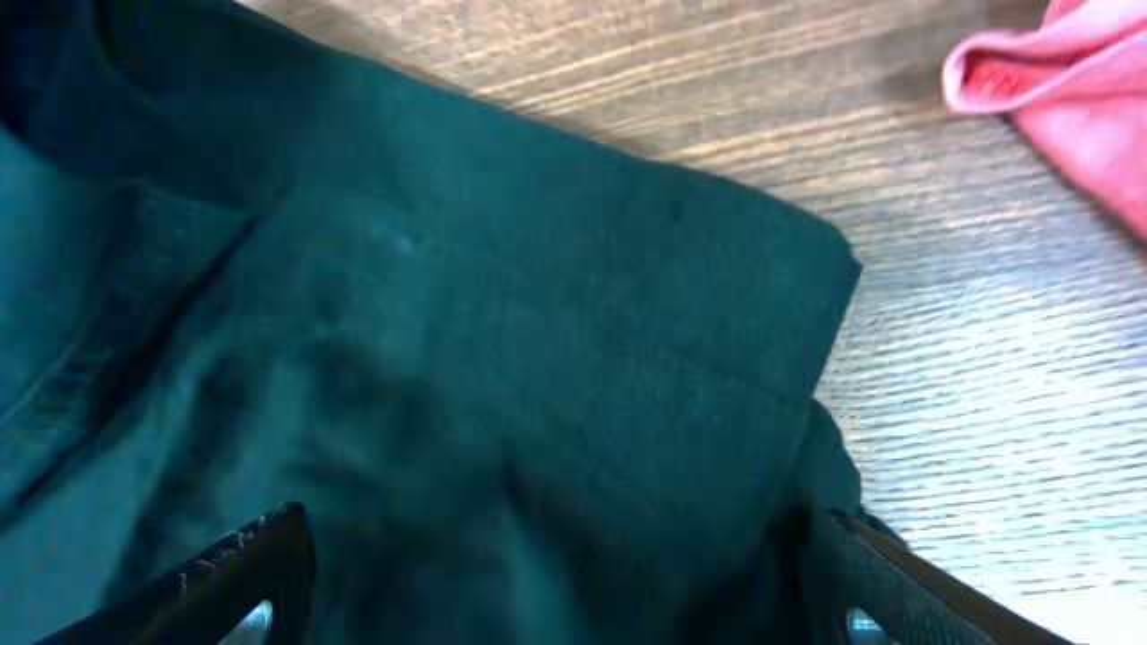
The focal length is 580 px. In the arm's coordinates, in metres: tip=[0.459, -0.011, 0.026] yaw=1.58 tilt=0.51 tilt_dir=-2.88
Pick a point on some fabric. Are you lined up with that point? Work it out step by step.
Fabric: at (466, 325)
Where the gripper would land: (585, 496)
Gap right in the picture ≈ -0.029 m
Gap up in the picture ≈ 0.036 m
Picture right, in the arm's axes = (cos(yaw), sin(yaw)) = (cos(1.58), sin(1.58)) = (-0.009, 1.000)
Picture up, in the arm's axes = (-sin(yaw), cos(yaw)) = (-1.000, -0.009)
Move = gap right * picture right + gap up * picture up = -0.029 * (-0.009, 1.000) + 0.036 * (-1.000, -0.009) = (-0.036, -0.029) m
Target = tip + move = (0.459, -0.011) + (-0.036, -0.029) = (0.423, -0.040) m
Length of the move = sqrt((-0.036)^2 + (-0.029)^2) = 0.046 m
Lined up (within 0.02 m)? 0.046 >= 0.02, so no
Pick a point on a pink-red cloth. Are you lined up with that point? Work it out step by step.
Pink-red cloth: at (1058, 90)
Where the gripper would land: (585, 496)
Gap right in the picture ≈ 0.092 m
Gap up in the picture ≈ 0.080 m
Picture right, in the arm's axes = (cos(yaw), sin(yaw)) = (cos(1.58), sin(1.58)) = (-0.009, 1.000)
Picture up, in the arm's axes = (-sin(yaw), cos(yaw)) = (-1.000, -0.009)
Move = gap right * picture right + gap up * picture up = 0.092 * (-0.009, 1.000) + 0.080 * (-1.000, -0.009) = (-0.081, 0.091) m
Target = tip + move = (0.459, -0.011) + (-0.081, 0.091) = (0.378, 0.080) m
Length of the move = sqrt((-0.081)^2 + 0.091^2) = 0.122 m
Lined up (within 0.02 m)? 0.122 >= 0.02, so no
